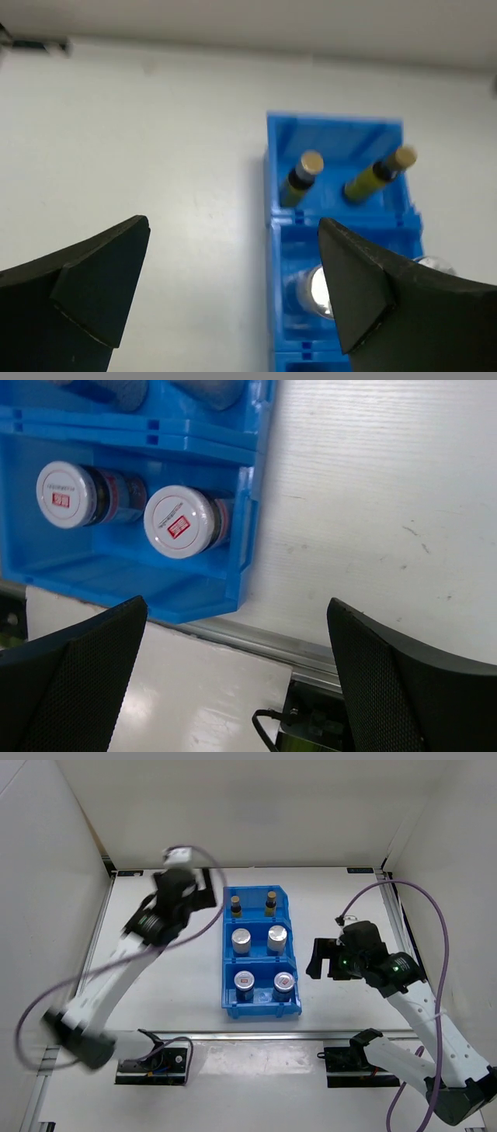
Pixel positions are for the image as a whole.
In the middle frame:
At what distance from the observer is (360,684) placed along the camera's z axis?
0.345 feet

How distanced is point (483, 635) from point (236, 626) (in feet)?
0.838

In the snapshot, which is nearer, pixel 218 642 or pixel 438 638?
pixel 438 638

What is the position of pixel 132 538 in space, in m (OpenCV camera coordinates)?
(-0.147, -0.041, 0.382)

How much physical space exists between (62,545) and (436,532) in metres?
0.400

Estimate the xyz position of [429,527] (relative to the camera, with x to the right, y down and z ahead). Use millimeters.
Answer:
(171, -41, 285)

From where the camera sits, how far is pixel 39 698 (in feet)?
0.244

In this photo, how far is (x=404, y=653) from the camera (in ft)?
0.266

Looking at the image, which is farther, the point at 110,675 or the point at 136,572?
the point at 136,572

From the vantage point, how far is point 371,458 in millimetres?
287

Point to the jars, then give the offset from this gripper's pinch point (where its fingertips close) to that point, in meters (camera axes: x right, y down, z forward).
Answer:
(65, 495), offset (-0.164, -0.087, 0.130)

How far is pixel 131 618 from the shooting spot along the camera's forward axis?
0.431 feet

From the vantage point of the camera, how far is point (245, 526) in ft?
0.940

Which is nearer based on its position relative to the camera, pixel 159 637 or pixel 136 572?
pixel 136 572

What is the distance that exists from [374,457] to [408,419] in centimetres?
4.2

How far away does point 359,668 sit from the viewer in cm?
10.7

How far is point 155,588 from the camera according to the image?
30.7 cm

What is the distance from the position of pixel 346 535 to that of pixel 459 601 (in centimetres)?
12.5
